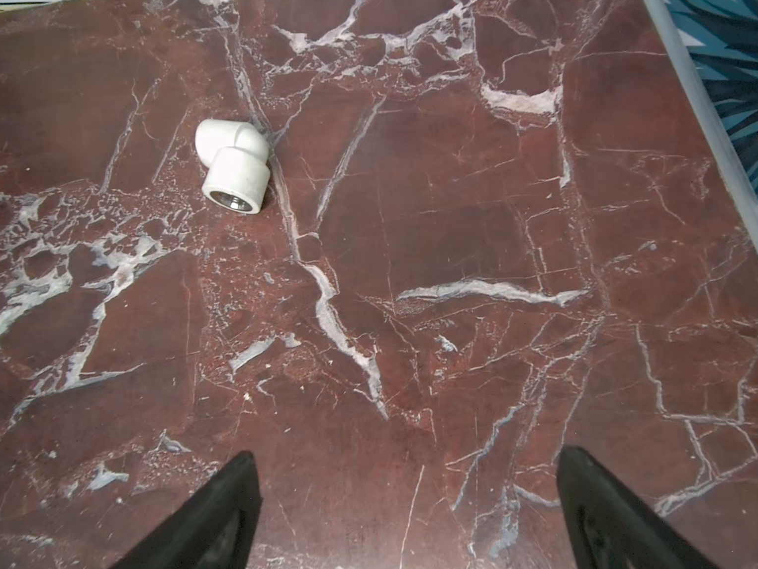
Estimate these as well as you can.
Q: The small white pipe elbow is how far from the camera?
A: 23.2 centimeters
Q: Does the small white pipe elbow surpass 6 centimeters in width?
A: No
